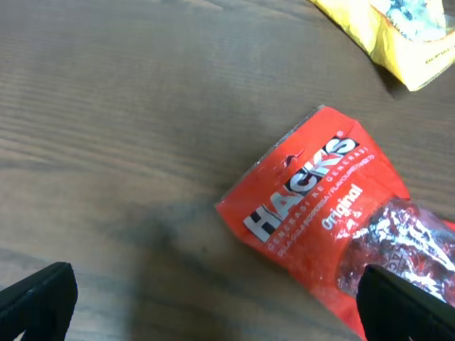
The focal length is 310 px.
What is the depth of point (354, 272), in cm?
16.4
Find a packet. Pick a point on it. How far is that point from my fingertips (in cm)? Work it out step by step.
Where the fingertips would meet: at (211, 279), depth ≈ 9.5 cm
Packet: at (318, 207), depth ≈ 17.7 cm
Ahead = object depth - fingertip depth = 17.7 - 9.5 = 8.2 cm
Right of the fingertips ≈ 6.1 cm
Down from the fingertips ≈ -1.2 cm
Straight-line distance = √(ahead² + right² + down²) = √(8.2² + 6.1² + (-1.2)²) = 10.3 cm
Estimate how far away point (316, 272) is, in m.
0.170
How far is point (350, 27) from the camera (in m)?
0.271
